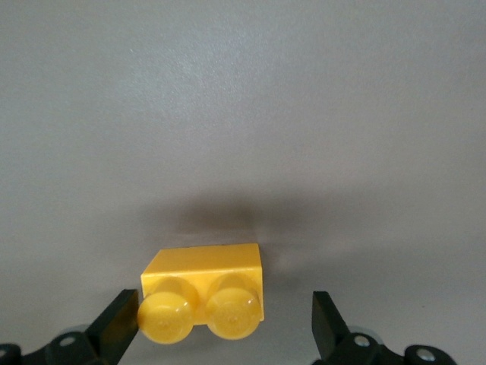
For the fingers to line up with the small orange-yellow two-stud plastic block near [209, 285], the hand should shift 8 mm to the left.
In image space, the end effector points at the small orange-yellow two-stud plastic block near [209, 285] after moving up.
